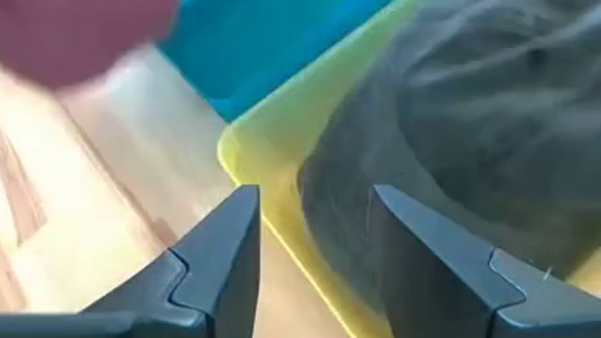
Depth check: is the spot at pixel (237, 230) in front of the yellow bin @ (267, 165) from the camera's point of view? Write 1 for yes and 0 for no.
1
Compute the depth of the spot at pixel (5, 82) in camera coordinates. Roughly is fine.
46cm.
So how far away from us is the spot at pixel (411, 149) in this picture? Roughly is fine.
26cm.
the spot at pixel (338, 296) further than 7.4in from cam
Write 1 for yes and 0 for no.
1
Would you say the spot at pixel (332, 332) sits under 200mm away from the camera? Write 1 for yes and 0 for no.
0
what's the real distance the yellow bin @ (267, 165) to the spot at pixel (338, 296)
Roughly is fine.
9cm.
